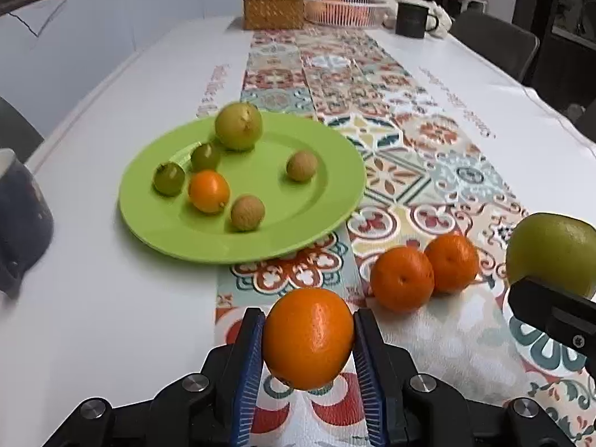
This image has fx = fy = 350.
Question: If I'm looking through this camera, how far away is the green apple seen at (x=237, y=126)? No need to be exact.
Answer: Roughly 12 inches.

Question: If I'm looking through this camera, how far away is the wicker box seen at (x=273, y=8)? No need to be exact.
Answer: Roughly 30 inches.

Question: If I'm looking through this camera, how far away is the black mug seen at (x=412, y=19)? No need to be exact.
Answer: Roughly 31 inches.

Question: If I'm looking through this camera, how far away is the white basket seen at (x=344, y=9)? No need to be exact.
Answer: Roughly 32 inches.

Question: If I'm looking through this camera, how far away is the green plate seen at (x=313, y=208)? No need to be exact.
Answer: Roughly 11 inches.

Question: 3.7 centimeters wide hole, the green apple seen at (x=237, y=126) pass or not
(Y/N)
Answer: N.

